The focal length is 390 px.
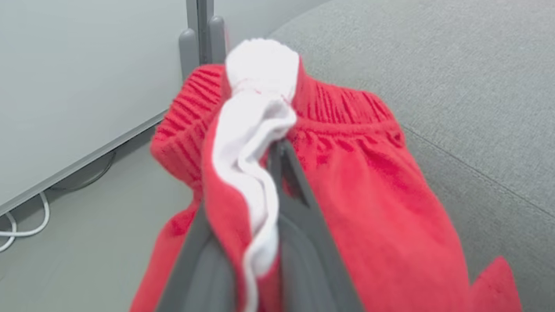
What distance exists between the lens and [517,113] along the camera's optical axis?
40.2 cm

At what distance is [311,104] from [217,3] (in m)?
0.686

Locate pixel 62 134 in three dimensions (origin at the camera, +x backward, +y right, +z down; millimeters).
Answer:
(-615, -355, -36)

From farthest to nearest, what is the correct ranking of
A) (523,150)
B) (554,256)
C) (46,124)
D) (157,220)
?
(157,220) > (46,124) > (523,150) > (554,256)

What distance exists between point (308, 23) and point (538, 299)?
419mm

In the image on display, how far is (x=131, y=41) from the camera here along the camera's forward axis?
2.043 feet

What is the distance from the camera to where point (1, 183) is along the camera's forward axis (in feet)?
1.893

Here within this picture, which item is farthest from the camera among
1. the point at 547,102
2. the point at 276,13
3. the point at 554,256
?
the point at 276,13

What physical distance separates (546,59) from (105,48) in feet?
2.053

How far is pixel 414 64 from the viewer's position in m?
0.454

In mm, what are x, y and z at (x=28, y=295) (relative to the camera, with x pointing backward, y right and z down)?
(-586, -383, 216)

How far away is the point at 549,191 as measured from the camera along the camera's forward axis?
1.161 ft

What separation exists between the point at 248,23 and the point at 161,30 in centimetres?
23.7

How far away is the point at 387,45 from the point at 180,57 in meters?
0.417

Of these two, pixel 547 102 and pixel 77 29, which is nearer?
pixel 547 102

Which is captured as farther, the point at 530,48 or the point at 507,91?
the point at 530,48

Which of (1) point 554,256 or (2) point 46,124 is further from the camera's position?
(2) point 46,124

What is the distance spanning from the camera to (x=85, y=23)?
21.34 inches

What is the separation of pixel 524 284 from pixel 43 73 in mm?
640

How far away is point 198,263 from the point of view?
0.068m

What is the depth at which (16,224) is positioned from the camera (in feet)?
2.169

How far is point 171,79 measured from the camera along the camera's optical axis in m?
0.740

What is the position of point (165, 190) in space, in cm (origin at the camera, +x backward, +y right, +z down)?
(-74.3, -21.8, 6.6)
